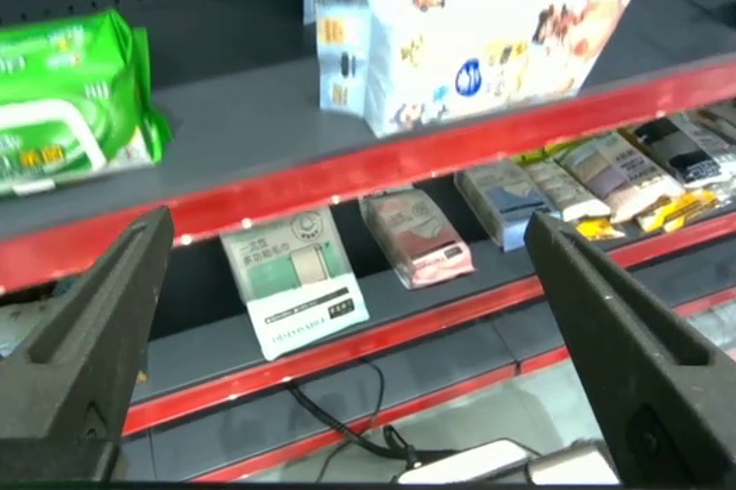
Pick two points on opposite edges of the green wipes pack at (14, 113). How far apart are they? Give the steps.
Actual size ≈ 11.6 cm
Edge pixels: (1, 31), (27, 192)
Size in the image = sqrt((27 - 1)^2 + (192 - 31)^2) = 163 px
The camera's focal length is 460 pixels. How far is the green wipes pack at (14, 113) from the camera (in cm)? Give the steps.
Distance = focal length * actual size / size in the image = 460 * 11.6 / 163 = 32.7 cm
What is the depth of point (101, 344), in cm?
8.3
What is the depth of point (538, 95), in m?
0.43
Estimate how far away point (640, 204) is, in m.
0.86
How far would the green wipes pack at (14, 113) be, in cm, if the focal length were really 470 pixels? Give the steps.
Distance = focal length * actual size / size in the image = 470 * 11.6 / 163 = 33.4 cm
